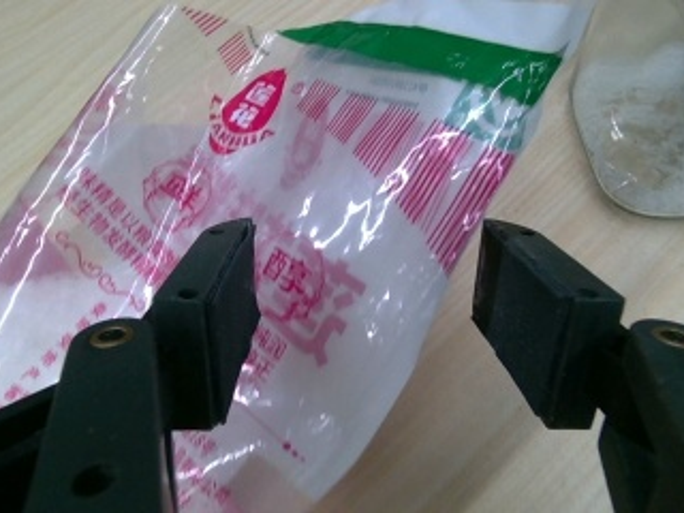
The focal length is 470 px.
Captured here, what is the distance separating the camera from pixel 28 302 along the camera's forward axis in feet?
0.371

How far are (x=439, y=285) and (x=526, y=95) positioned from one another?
0.042 m

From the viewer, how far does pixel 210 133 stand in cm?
12.9

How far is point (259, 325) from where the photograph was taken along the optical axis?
3.98 inches

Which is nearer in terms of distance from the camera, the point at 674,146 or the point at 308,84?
the point at 308,84

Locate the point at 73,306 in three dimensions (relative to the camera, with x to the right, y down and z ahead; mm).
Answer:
(-67, 12, 114)

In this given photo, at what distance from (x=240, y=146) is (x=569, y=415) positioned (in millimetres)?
98

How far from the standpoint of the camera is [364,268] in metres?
0.098

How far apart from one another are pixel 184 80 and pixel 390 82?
0.057m

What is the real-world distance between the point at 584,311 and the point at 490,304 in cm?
2.5

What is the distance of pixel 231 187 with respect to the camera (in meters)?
0.121

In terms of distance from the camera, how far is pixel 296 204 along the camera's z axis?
0.358 ft

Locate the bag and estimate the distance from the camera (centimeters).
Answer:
(313, 214), 10.6 centimeters

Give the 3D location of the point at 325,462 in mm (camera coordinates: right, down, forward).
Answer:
(-3, 43, 96)

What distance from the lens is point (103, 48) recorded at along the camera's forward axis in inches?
9.37

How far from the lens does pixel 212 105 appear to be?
0.429ft

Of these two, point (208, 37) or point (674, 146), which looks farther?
point (674, 146)

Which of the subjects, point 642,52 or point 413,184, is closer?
point 413,184
